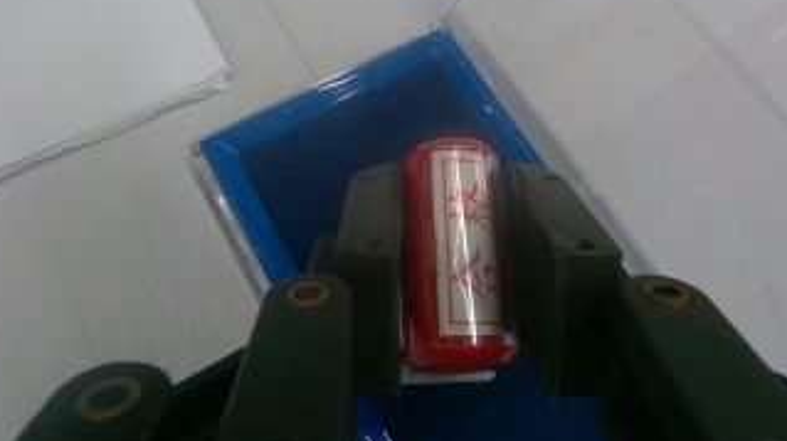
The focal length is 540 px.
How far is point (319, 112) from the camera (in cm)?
15.6
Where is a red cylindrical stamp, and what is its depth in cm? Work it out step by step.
Pixel: (460, 341)
Opposite edges: (454, 138), (460, 372)
Apparent size = sqrt((460 - 454)^2 + (372 - 138)^2) = 234 px
True size: about 4.0 cm
Distance from the camera = focal length * true size / apparent size = 540 * 4.0 / 234 = 9.2 cm
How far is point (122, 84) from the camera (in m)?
0.17
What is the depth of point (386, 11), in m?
0.19
